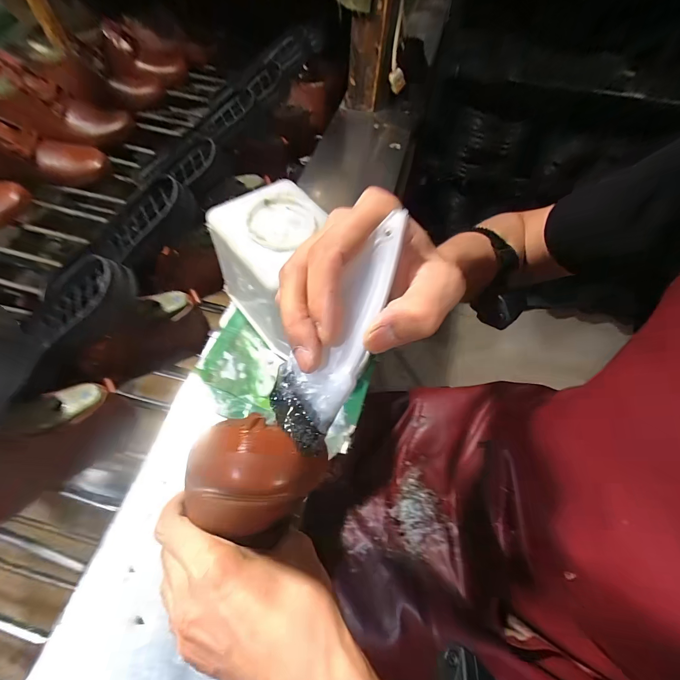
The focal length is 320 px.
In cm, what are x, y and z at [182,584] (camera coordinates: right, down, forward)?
(-9.8, 15.2, 20.1)

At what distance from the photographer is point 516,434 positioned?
40.4 centimetres

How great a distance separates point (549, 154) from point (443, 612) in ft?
3.513

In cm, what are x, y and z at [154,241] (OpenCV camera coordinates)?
(-26.1, -13.9, 45.4)

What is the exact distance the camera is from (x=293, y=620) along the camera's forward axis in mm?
193

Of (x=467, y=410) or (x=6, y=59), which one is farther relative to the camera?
(x=6, y=59)

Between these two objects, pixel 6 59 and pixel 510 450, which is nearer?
pixel 510 450

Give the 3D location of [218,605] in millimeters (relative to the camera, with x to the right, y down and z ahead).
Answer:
(-71, 156, 190)

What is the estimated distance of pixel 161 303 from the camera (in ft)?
1.442

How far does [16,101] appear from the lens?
28.35 inches

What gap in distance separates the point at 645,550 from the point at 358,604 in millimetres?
347

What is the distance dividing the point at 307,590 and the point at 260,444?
0.378 ft

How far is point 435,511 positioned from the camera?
1.556ft

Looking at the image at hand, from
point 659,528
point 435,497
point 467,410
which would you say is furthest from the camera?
point 467,410

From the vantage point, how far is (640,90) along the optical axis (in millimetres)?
772

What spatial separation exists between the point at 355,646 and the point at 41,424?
387 mm

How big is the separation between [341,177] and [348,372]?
41.07 inches

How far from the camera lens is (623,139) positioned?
0.870 meters

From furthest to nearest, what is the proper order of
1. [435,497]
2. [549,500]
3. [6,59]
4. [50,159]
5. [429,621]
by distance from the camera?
[6,59] → [50,159] → [435,497] → [429,621] → [549,500]

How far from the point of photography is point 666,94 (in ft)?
2.548

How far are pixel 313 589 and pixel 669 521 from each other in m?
0.236

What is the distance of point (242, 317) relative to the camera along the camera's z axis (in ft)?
1.648
